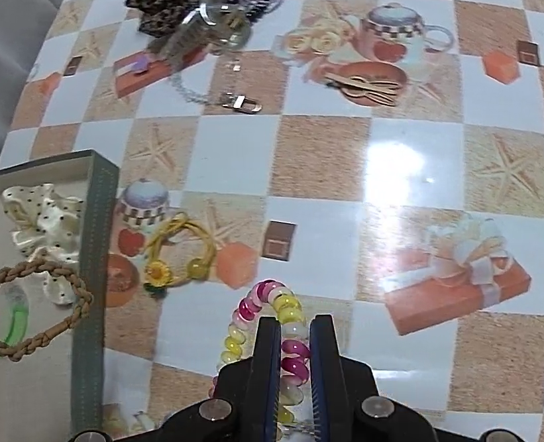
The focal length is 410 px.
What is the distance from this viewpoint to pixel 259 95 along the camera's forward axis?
309mm

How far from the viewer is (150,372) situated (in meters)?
0.269

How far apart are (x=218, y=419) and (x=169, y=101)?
0.305m

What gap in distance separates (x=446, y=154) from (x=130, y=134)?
0.838 ft

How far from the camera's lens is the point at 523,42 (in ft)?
0.867

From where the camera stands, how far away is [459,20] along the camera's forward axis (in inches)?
11.17

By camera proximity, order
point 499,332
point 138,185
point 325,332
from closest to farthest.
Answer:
1. point 325,332
2. point 499,332
3. point 138,185

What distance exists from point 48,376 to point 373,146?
31.5cm

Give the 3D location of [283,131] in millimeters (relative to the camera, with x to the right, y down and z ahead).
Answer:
(8, -65, 294)

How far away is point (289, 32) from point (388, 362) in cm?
26.9

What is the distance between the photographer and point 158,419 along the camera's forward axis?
0.258 m

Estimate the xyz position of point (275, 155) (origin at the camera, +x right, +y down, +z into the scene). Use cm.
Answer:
(0.2, -4.7, 29.0)

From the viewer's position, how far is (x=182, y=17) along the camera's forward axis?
1.031 feet

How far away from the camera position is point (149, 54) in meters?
0.358

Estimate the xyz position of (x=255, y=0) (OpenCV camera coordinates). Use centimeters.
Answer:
(-1.6, -19.5, 32.5)

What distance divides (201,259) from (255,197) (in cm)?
5.7

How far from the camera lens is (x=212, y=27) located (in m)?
0.315

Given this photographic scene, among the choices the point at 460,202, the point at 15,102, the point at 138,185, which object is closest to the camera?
the point at 460,202

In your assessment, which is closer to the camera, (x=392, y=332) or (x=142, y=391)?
(x=392, y=332)

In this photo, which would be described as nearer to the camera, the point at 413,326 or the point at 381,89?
the point at 413,326

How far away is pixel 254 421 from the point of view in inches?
2.89

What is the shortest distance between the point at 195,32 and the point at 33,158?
0.684 feet

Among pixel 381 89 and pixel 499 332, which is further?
pixel 381 89
